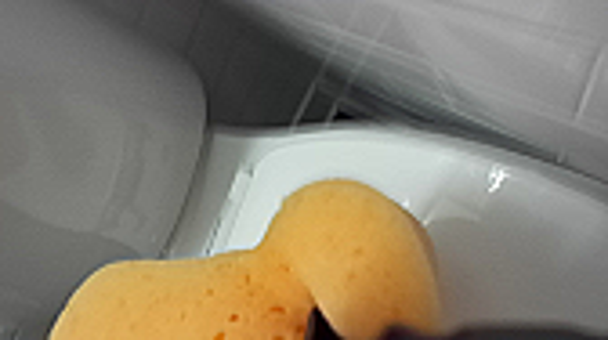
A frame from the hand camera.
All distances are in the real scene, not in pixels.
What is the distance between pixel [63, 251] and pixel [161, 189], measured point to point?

12 cm

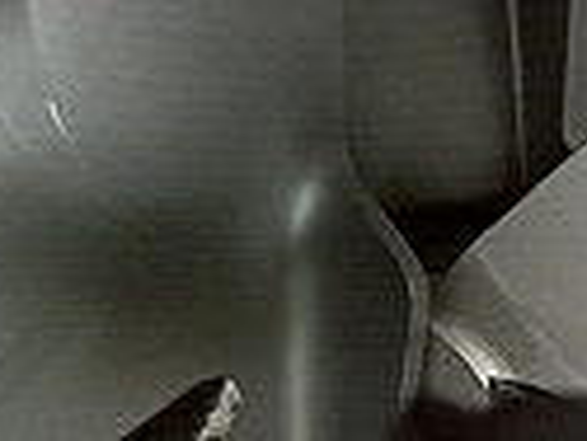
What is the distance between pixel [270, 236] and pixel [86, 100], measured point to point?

8 cm

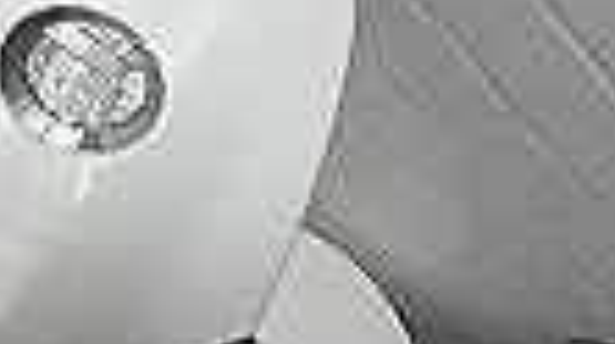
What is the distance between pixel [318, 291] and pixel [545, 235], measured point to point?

30 cm

